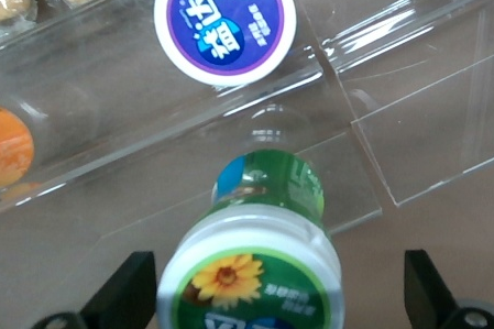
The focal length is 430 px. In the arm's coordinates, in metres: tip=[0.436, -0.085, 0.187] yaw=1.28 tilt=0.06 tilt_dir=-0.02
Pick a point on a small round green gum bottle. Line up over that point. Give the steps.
Small round green gum bottle: at (252, 296)
Spot straight below the gripper: (284, 255)
Error right in the picture ≈ -0.007 m
Error up in the picture ≈ 0.007 m (measured in the arm's xy plane; from this camera angle, the point appears below the landing spot)
Picture right, in the arm's axes = (cos(yaw), sin(yaw)) = (cos(1.28), sin(1.28)) = (0.287, 0.958)
Picture up, in the arm's axes = (-sin(yaw), cos(yaw)) = (-0.958, 0.287)
Move = error right × picture right + error up × picture up = -0.007 × (0.287, 0.958) + 0.007 × (-0.958, 0.287) = (-0.009, -0.005) m
New position = tip + move = (0.436, -0.085) + (-0.009, -0.005) = (0.427, -0.090) m
Length of the move = √((-0.009)² + (-0.005)²) = 0.010 m
Lined up before the move (within 0.02 m)? 0.010 < 0.02, so yes
